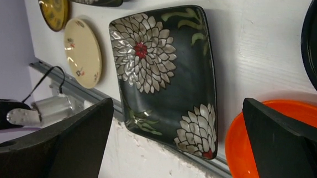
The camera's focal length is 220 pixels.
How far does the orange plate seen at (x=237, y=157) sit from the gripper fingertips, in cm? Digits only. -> 15.0
